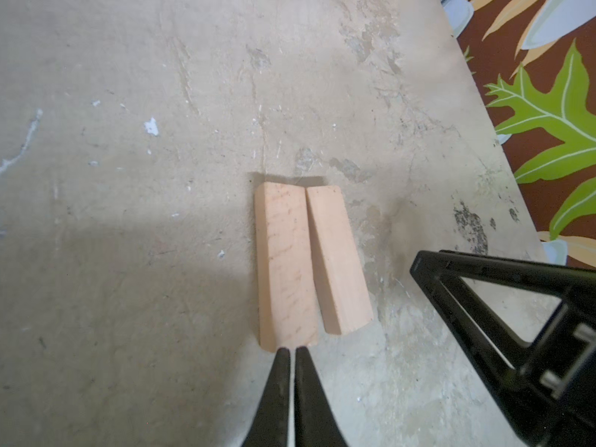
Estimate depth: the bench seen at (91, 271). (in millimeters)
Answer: 95 mm
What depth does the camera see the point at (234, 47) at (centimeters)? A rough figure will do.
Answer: 16 cm
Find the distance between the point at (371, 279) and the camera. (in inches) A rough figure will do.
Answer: 7 in
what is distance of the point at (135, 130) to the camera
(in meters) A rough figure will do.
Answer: 0.12 m
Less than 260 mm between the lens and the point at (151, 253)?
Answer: Yep
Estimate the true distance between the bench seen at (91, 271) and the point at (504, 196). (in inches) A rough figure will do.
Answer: 15 in
